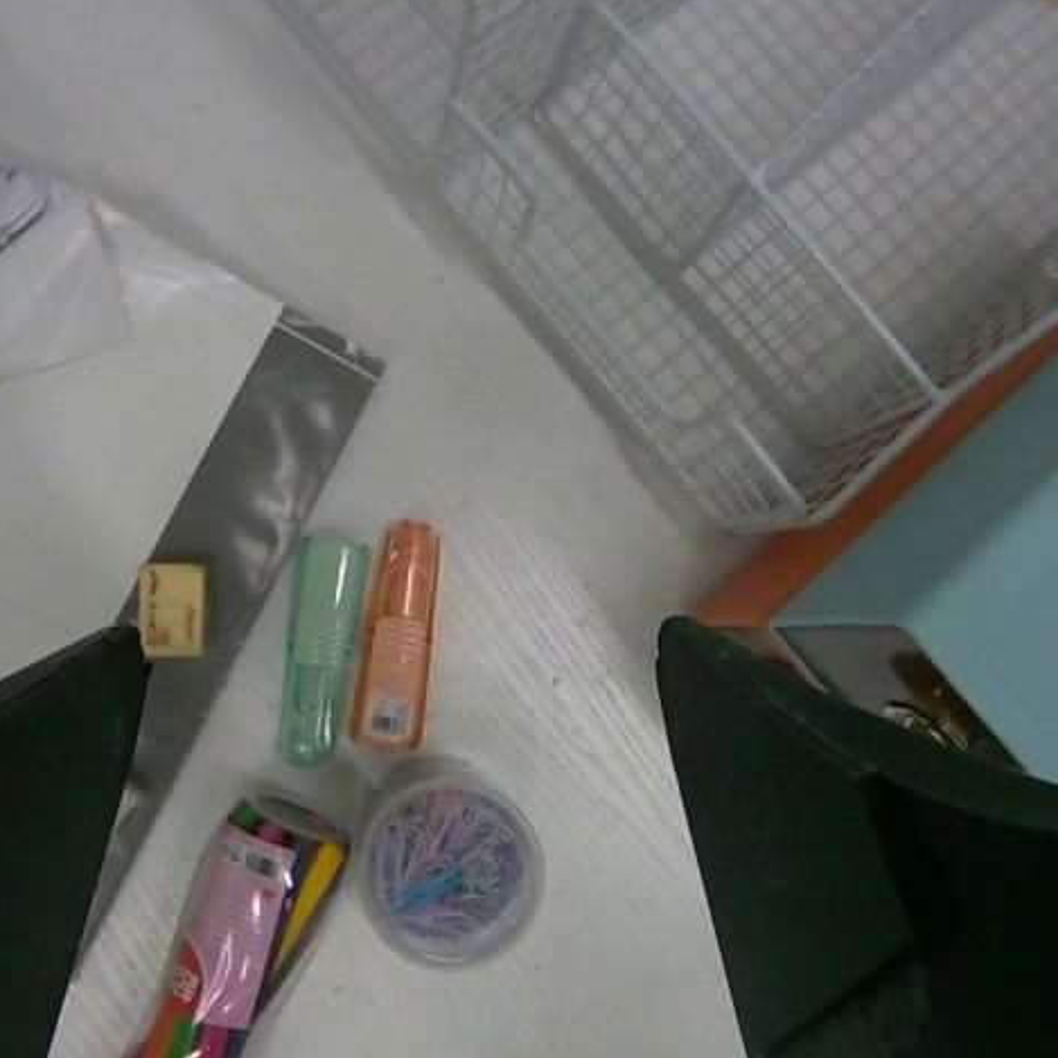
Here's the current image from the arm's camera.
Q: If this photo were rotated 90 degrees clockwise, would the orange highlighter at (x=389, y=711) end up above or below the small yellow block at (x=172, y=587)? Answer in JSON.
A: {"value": "below"}
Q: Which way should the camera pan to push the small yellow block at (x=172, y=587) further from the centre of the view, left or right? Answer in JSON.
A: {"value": "right"}
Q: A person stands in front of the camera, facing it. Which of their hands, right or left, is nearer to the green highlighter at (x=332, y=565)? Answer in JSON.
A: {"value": "right"}
